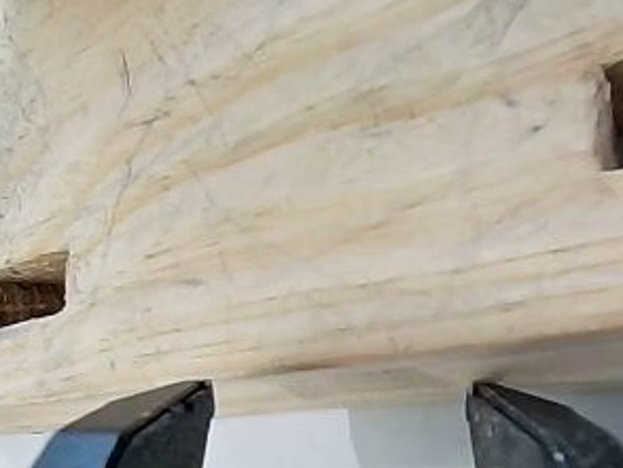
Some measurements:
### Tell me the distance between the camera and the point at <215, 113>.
12.4 cm.

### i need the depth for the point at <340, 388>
10.6 cm.

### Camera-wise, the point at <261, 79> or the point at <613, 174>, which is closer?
The point at <613, 174>.

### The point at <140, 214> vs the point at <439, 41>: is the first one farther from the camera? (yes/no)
Yes.

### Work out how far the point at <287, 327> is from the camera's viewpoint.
9.9 cm.

